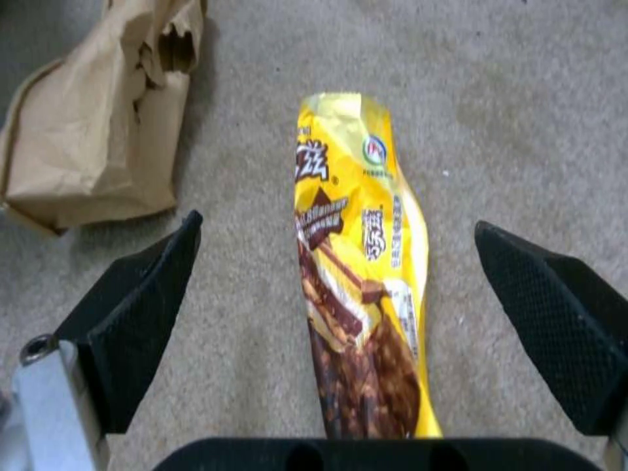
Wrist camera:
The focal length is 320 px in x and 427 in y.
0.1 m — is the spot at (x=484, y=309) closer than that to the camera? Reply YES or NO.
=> NO
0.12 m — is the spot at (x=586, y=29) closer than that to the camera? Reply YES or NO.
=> NO
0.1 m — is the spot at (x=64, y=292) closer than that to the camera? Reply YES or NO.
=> NO
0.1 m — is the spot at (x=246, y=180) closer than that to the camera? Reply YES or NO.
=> NO
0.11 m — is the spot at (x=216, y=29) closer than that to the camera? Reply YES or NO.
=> NO
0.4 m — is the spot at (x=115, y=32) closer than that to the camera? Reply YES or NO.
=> YES
